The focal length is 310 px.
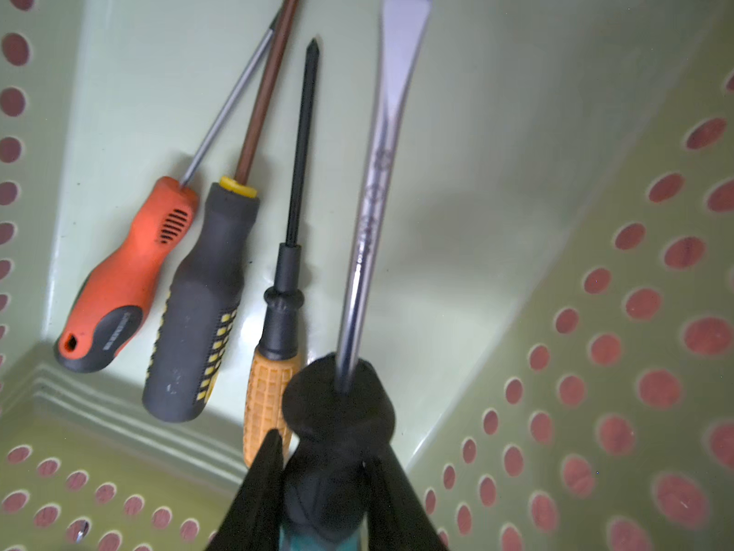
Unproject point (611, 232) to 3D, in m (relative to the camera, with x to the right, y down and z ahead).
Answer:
(0.081, -0.014, 0.114)

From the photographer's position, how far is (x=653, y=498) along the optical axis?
79 mm

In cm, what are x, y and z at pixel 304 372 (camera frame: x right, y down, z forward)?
(-1.7, 2.4, 8.1)

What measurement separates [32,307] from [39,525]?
0.289 ft

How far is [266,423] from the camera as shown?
4.88 inches

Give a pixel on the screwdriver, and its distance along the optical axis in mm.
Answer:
[358,267], 73 mm

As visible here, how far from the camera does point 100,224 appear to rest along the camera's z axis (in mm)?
118

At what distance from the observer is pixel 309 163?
0.377 ft

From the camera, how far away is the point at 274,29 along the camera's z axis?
10.0 cm

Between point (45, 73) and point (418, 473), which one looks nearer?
point (45, 73)

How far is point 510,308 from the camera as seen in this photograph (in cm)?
13.7

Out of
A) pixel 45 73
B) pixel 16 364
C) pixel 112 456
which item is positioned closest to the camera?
pixel 45 73

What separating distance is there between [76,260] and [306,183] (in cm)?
10.8

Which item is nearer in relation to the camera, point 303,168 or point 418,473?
point 303,168

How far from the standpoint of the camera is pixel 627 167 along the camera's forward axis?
0.118 metres

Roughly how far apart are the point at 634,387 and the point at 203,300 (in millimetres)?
133

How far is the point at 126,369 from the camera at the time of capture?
138 millimetres

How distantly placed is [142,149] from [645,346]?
0.569 ft
